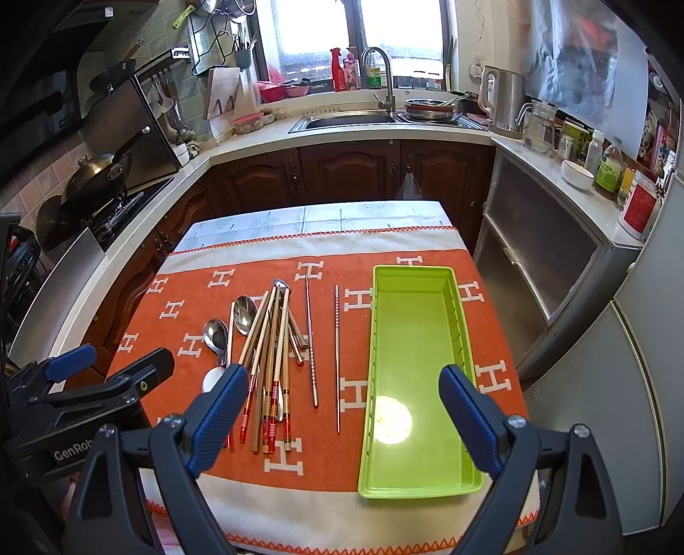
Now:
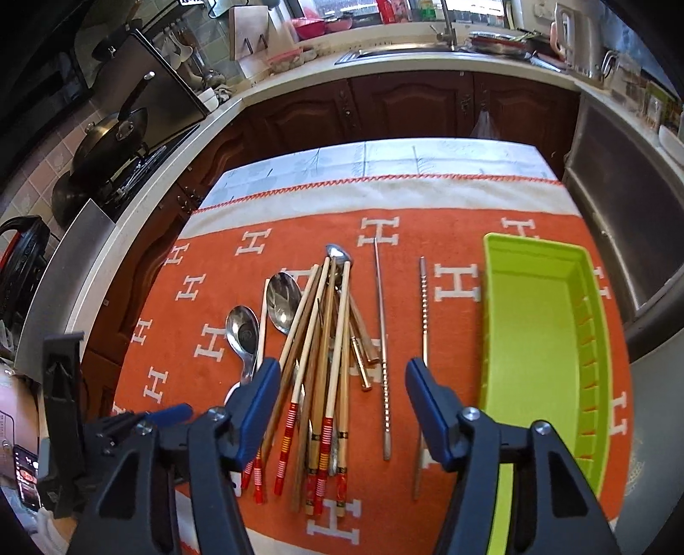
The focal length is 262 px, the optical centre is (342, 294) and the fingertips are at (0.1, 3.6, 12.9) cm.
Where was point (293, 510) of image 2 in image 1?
[254, 451]
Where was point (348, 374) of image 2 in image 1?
[288, 356]
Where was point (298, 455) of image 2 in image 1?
[256, 408]
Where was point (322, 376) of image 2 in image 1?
[271, 358]
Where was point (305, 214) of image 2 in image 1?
[259, 259]
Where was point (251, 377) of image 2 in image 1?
[223, 367]
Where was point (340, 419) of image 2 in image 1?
[283, 383]
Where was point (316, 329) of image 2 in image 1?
[267, 330]
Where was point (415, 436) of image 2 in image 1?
[333, 391]
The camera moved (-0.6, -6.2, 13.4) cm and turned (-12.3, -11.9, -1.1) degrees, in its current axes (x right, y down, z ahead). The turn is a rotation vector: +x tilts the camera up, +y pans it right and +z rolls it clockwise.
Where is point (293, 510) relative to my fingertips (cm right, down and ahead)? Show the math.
In image 1: (254, 451)
Lens distortion: too large to triangulate
Estimated depth: about 16.4 cm
Right of the camera: about -4.2 cm
Down from the camera: about 18.6 cm
From the fingertips = (right, down, depth) - fingertips = (-4.2, 18.6, 16.4) - (0.1, 3.6, 12.9) = (-4.3, 15.0, 3.5) cm
If I closed now, would that point be between the fingertips? no
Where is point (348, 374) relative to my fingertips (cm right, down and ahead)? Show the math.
In image 1: (288, 356)
Lens distortion: small
Corrected for the turn = (288, 356) rotated by (12.3, 11.9, 1.1) degrees = (343, 297)
Disparity in y = 297 - 374 = -77 px
Pixels from centre = 297 - 294 = 3 px
Depth = (focal length * move down - pixels from centre * move ahead) / disparity = (262 * (-6.2) - 3 * 13.4) / (-77) = (-1624.4 - 40.2) / (-77) = -1664.6 / (-77) = 21.6 cm
Right of the camera: about 0.5 cm
Down from the camera: about 6.9 cm
From the fingertips = (right, down, depth) - fingertips = (0.5, 6.9, 21.6) - (0.1, 3.6, 12.9) = (0.4, 3.3, 8.7) cm
If I closed now, would that point be between the fingertips? no
